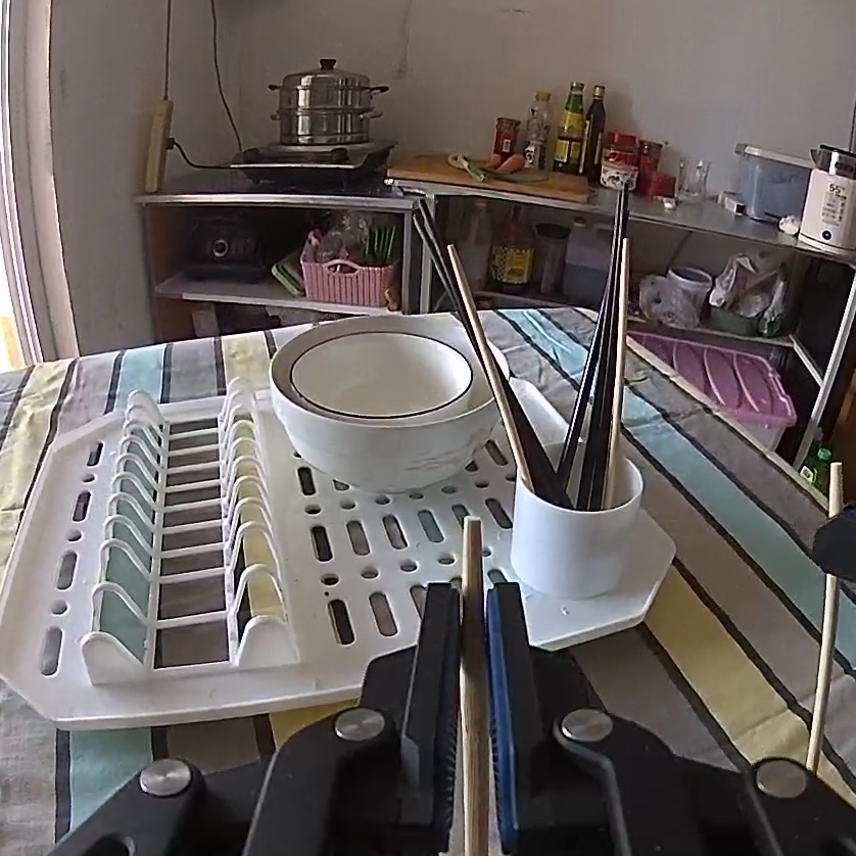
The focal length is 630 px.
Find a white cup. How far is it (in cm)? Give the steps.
Pixel: (566, 552)
Edge pixels: (513, 523), (631, 530)
Apparent size = √((631 − 513)² + (530 − 523)²) = 118 px
True size ≈ 6.3 cm
Depth = focal length × true size / apparent size = 630 × 6.3 / 118 = 33.6 cm
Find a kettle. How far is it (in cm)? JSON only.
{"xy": [839, 183], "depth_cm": 112.7}
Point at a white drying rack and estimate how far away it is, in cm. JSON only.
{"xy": [186, 570], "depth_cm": 33.1}
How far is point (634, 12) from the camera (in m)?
1.370
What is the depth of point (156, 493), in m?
0.384
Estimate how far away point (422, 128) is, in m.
1.619
